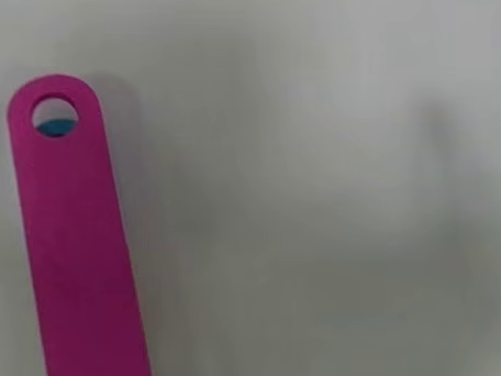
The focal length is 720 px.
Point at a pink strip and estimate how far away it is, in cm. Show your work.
Position in the image: (79, 258)
Edge pixels: (39, 316), (136, 299)
Apparent size = sqrt((136 - 39)**2 + (316 - 299)**2) = 98 px
True size ~ 1.9 cm
Distance = focal length * true size / apparent size = 720 * 1.9 / 98 = 14.0 cm
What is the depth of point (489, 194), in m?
0.171
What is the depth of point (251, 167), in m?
0.165
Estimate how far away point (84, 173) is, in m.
0.149
